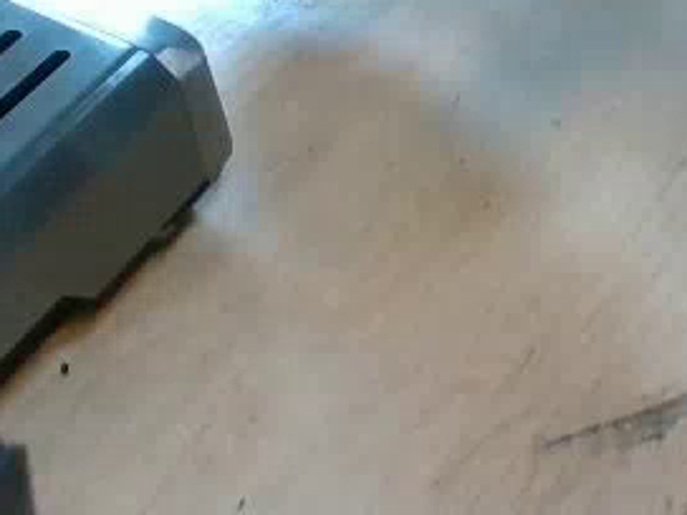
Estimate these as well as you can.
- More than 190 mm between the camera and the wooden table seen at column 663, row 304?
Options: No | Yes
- Yes
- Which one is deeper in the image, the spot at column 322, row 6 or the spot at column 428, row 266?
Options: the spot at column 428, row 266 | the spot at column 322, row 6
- the spot at column 322, row 6
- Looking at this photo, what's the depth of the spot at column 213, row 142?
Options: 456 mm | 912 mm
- 456 mm
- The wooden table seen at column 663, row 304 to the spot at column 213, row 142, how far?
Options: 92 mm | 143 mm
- 143 mm
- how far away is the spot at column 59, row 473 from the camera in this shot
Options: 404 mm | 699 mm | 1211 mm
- 404 mm
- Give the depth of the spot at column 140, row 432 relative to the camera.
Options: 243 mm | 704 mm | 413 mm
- 413 mm
